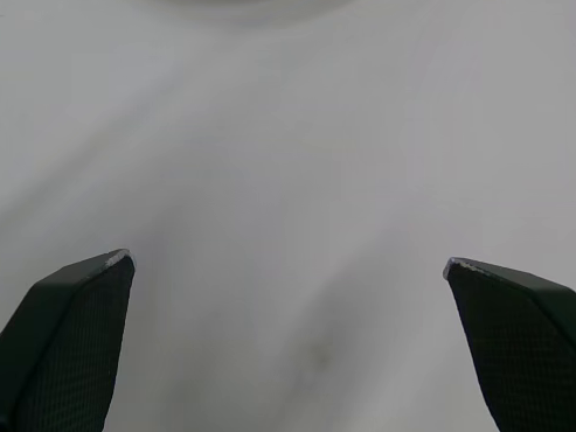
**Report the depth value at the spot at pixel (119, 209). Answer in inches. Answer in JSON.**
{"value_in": 5.6}

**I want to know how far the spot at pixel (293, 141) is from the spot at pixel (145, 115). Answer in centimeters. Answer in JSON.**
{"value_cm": 5.1}

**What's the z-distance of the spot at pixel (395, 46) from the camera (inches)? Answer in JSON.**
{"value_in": 7.2}

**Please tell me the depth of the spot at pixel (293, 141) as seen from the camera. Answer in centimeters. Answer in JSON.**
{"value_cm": 16.3}

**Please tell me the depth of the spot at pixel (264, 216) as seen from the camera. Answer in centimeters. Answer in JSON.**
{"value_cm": 15.5}

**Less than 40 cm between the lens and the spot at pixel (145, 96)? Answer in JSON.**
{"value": true}

